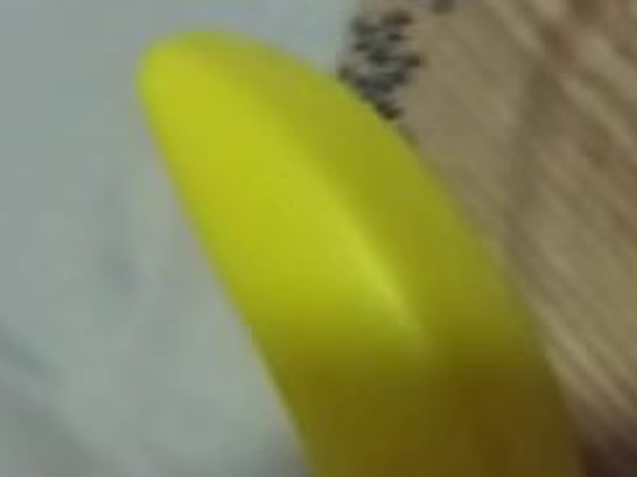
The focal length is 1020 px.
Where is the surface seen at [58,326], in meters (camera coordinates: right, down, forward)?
(-0.090, 0.029, 0.340)

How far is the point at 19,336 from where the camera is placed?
13.72 inches

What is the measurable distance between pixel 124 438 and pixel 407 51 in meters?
0.16

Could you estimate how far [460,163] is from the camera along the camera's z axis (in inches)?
10.67

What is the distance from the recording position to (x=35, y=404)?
34.6 cm

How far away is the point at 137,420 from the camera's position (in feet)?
1.07

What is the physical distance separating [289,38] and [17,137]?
0.363 ft

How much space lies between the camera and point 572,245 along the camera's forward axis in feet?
0.85

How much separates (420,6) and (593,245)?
0.265ft

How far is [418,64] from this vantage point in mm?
276

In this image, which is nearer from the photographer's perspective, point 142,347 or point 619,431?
point 619,431

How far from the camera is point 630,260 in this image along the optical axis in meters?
0.25

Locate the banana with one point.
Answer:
(407,412)

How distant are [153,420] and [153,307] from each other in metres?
0.04

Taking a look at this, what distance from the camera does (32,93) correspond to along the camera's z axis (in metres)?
0.34

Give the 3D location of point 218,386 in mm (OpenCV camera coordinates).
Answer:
(-31, 46, 313)
